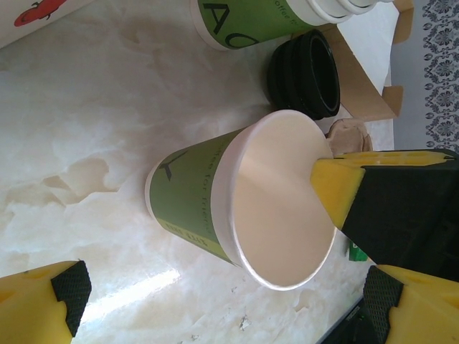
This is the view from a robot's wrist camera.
Moving forward 5 centimeters along where it's aimed, does the hand stay short of the cardboard box seen at (23, 17)? Write 1 for yes and 0 for no.
Answer:
1
I'd like to know the vertical offset, gripper frame, from my fingers' line to the cardboard box seen at (23, 17).
Answer:
8.1 centimeters up.
The cardboard box seen at (23, 17) is to the right of the end effector, true? Write 1 for yes and 0 for no.
Answer:
0
